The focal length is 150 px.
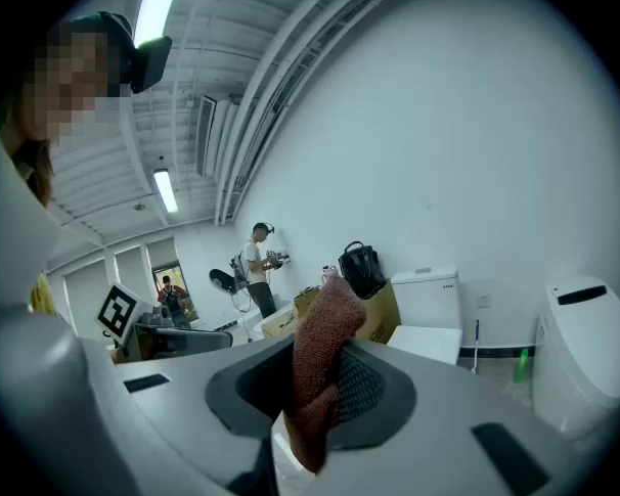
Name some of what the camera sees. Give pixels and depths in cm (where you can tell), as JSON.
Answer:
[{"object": "rounded toilet", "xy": [586, 339]}, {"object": "reddish-brown cloth", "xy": [324, 319], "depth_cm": 8.8}, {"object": "tank toilet", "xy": [430, 304], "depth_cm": 65.2}]

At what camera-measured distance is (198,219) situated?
3.167 meters

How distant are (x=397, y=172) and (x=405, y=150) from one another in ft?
0.465

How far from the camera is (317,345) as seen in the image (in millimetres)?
82

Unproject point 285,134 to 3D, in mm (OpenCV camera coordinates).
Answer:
(-276, -1290, 1531)

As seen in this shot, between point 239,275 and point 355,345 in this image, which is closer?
point 355,345

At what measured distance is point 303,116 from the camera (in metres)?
1.281

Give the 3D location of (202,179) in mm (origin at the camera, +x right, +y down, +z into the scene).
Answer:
(-1847, -1192, 2239)

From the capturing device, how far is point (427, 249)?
0.798m

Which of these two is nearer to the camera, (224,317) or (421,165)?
(421,165)

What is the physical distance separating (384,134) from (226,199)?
2.721 meters

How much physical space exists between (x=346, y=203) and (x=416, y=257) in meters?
0.659

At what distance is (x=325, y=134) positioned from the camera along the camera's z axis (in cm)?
115.8

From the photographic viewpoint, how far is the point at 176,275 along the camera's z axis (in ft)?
9.680

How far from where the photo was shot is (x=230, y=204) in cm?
302.1

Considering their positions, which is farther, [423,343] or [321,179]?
[321,179]

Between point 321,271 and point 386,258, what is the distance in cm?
73.6

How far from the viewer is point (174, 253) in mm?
2975
